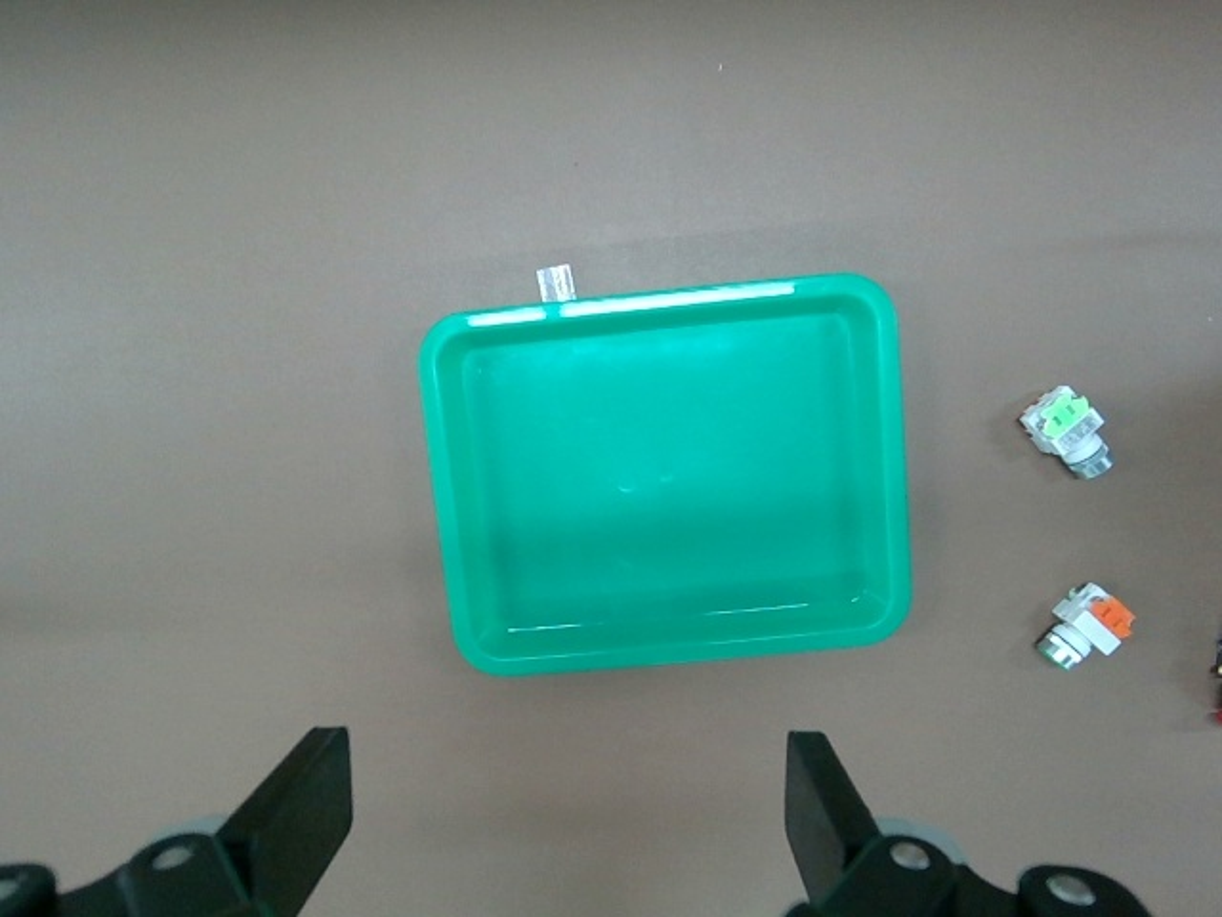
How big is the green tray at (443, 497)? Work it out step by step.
True size ≈ 33.3 cm
Opposite edges: (434, 499), (905, 454)
Size in the image = √((905 − 434)² + (499 − 454)²) = 473 px
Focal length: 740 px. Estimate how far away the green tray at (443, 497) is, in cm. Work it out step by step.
Depth = focal length × true size ÷ size in the image = 740 × 33.3 ÷ 473 = 52.1 cm
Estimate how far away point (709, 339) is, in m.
0.536
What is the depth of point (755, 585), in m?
0.557
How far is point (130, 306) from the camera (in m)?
0.543
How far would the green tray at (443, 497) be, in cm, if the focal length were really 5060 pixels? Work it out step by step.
Depth = focal length × true size ÷ size in the image = 5060 × 33.3 ÷ 473 = 356.2 cm
